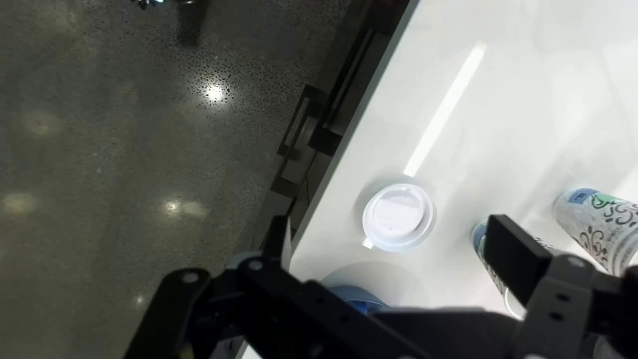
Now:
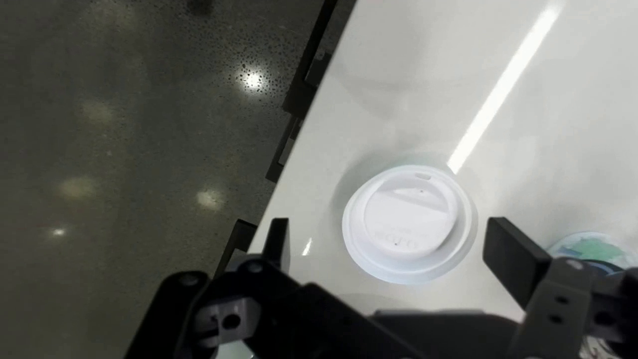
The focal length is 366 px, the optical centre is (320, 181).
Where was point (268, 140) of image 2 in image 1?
[251, 154]
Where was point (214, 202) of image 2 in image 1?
[200, 211]
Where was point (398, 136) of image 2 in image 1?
[392, 168]
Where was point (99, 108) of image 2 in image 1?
[90, 129]
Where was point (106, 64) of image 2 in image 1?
[98, 89]
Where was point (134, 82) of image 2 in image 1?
[125, 105]
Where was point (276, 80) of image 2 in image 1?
[257, 102]
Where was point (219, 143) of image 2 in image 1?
[205, 158]
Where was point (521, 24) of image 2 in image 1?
[454, 110]
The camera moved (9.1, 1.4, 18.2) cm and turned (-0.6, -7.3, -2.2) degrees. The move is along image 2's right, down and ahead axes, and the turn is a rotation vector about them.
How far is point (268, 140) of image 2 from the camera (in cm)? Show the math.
In image 1: (251, 154)
Lens distortion: small
Corrected for the turn = (251, 154) rotated by (0.6, 7.3, 2.2) degrees = (299, 149)
Parallax in x = 299 − 268 = 31 px
Pixels from centre = 299 − 320 = -21 px
Depth = (focal length × move right − pixels from centre × move ahead) ÷ parallax = (366 × 9.1 − (-21) × 18.2) ÷ 31 = (3330.6 − (-382.2)) ÷ 31 = 3712.8 ÷ 31 = 119.8 cm
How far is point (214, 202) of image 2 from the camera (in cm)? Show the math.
In image 1: (200, 211)
Lens distortion: small
Corrected for the turn = (200, 211) rotated by (0.6, 7.3, 2.2) degrees = (249, 203)
Parallax in x = 249 − 214 = 35 px
Pixels from centre = 249 − 320 = -71 px
Depth = (focal length × move right − pixels from centre × move ahead) ÷ parallax = (366 × 9.1 − (-71) × 18.2) ÷ 35 = (3330.6 − (-1292.2)) ÷ 35 = 4622.8 ÷ 35 = 132.1 cm
